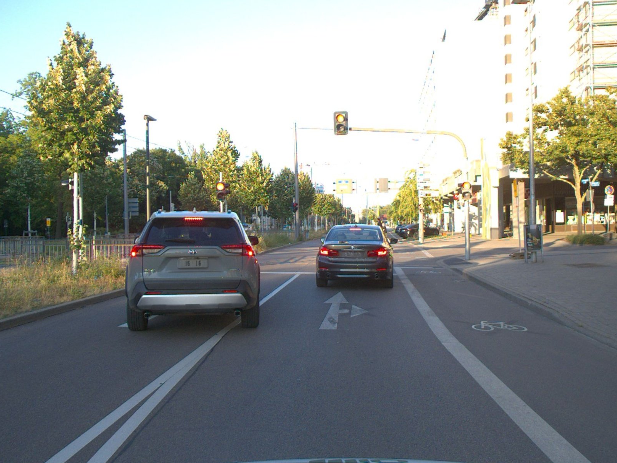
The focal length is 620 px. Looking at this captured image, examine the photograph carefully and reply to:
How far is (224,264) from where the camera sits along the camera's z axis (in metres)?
8.16

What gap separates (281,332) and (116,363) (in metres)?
2.47

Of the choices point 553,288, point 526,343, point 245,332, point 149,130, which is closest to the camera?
point 526,343

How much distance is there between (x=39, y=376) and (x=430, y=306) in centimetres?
710

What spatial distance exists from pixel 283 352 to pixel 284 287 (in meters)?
7.21

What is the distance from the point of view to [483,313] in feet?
34.2

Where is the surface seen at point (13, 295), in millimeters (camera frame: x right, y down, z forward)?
(-5193, 1075, 11128)

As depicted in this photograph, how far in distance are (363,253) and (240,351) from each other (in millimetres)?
7180

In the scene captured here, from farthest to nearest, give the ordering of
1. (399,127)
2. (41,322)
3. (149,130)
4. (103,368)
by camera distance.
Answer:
(399,127)
(149,130)
(41,322)
(103,368)

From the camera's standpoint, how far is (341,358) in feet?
23.1

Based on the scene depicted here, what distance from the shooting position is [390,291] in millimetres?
13818

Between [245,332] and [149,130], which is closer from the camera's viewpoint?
[245,332]

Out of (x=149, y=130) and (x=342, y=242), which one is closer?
(x=342, y=242)

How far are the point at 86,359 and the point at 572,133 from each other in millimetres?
38528

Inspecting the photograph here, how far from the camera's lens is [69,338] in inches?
323

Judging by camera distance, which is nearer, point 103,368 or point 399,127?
point 103,368

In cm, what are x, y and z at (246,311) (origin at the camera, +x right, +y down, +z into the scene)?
(-87, 107, 878)

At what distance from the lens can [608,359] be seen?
6.95m

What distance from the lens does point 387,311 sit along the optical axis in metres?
10.7

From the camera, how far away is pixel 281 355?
281 inches

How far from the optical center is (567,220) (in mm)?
55929

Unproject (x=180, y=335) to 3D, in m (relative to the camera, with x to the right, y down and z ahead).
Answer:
(-1.73, 1.34, 8.50)

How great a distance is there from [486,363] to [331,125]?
67.5ft
